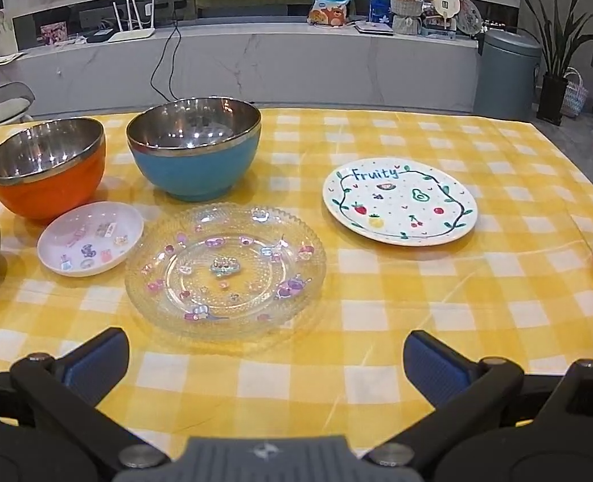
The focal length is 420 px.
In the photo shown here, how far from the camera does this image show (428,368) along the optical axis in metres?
0.12

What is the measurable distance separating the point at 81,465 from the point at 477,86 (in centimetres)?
178.6

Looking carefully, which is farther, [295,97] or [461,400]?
[295,97]

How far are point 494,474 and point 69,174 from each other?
0.35m

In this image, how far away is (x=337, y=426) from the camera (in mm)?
214

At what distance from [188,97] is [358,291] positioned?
153.6cm

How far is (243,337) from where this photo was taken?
0.857 ft

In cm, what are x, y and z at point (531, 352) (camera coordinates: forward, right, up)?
(24.8, 15.8, -7.5)

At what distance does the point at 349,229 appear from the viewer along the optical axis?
1.149 ft

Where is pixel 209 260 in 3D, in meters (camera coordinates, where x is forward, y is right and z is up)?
(0.316, -0.065, -0.015)

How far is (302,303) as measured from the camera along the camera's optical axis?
0.28 metres

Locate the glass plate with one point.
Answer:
(225, 270)

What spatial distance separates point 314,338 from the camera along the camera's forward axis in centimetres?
26.2

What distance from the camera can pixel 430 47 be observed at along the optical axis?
1492mm

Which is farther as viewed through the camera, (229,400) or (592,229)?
(592,229)

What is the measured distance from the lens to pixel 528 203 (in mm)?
390

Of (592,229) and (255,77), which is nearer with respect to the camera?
(592,229)

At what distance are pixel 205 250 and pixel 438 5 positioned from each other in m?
1.68
